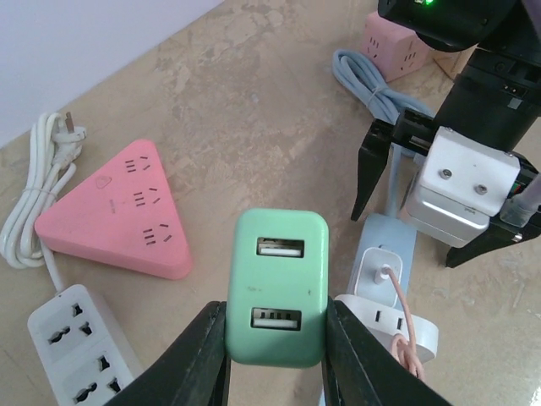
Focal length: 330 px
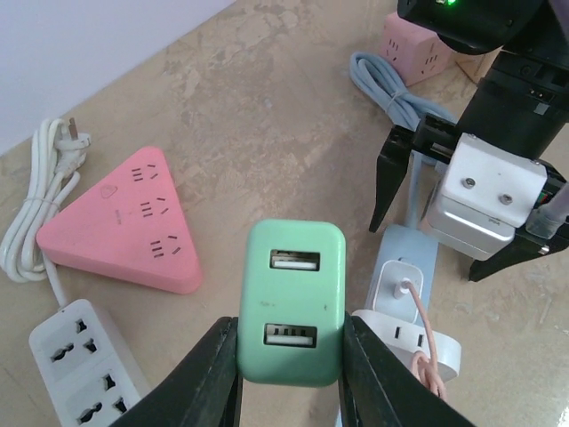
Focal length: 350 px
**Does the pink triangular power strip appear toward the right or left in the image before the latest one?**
Left

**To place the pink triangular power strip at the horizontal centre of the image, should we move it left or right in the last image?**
Right

